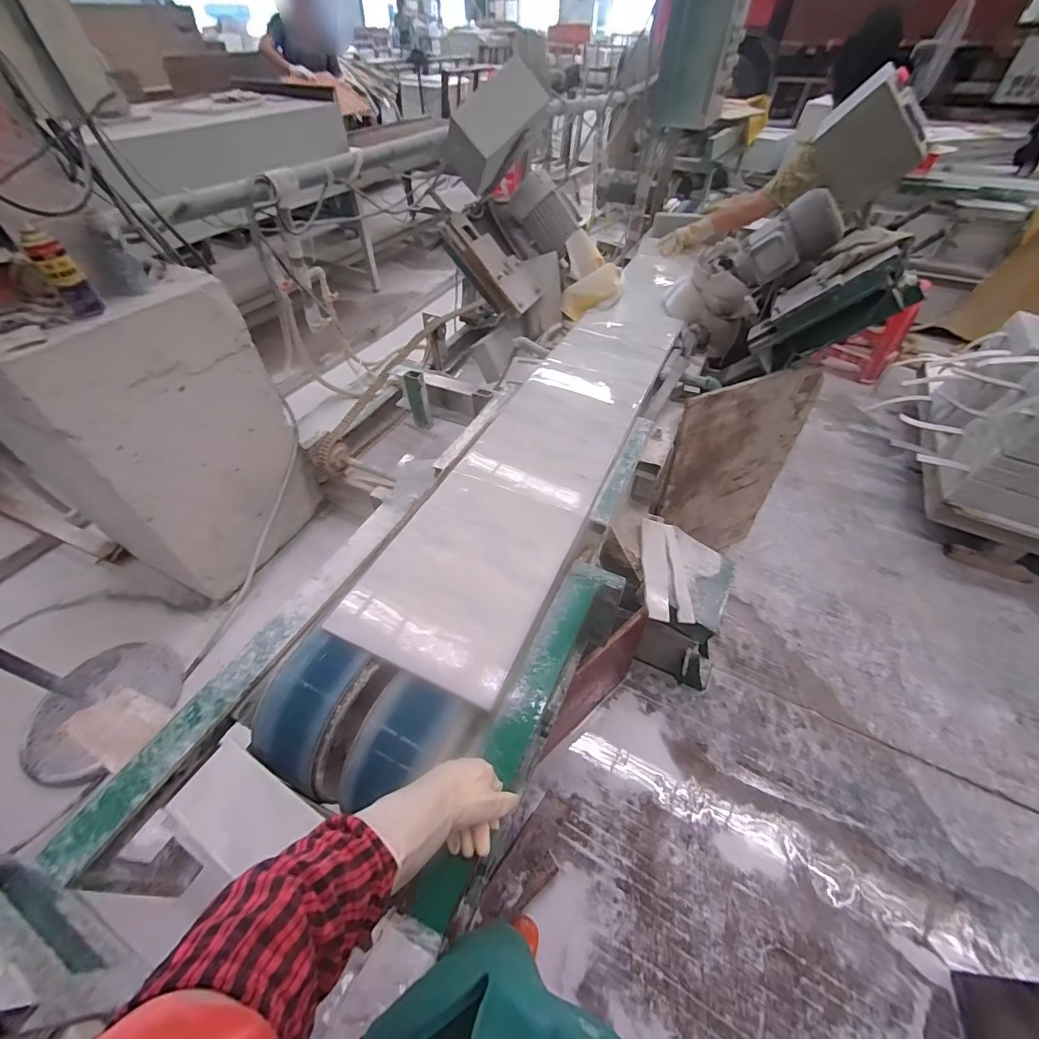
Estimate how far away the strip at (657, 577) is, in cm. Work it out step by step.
Edge pixels: (652, 519), (660, 621)
Physical span ≈ 28.6 cm
Apparent span = √((660 - 652)² + (621 - 519)²) = 102 px
Focal length ≈ 440 px
Depth = focal length · physical span / apparent span = 440 · 28.6 / 102 = 123.4 cm
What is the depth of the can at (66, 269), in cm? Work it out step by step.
Edge pixels: (26, 229), (96, 315)
Physical span ≈ 24.7 cm
Apparent span = √((96 - 26)² + (315 - 229)²) = 111 px
Depth = focal length · physical span / apparent span = 440 · 24.7 / 111 = 97.9 cm
